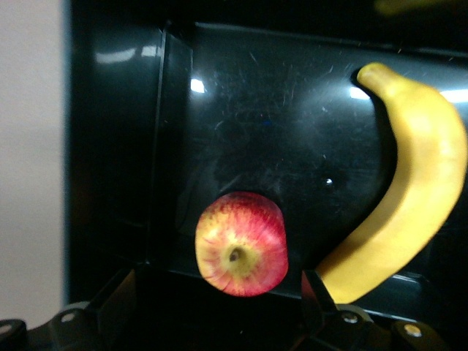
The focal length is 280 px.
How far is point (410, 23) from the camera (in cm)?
17.1
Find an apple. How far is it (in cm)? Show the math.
Pixel: (241, 248)
Edge pixels: (195, 247), (285, 241)
Span in pixels = √((285 - 195)² + (247 - 241)²) = 90 px
True span ≈ 6.0 cm
Depth = focal length × true span / span in pixels = 280 × 6.0 / 90 = 18.7 cm
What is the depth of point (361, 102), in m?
0.213
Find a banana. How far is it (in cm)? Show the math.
Pixel: (420, 199)
Edge pixels: (377, 285), (420, 83)
Span in pixels = √((420 - 377)² + (285 - 83)²) = 207 px
True span ≈ 14.6 cm
Depth = focal length × true span / span in pixels = 280 × 14.6 / 207 = 19.7 cm
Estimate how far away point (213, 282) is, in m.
0.191
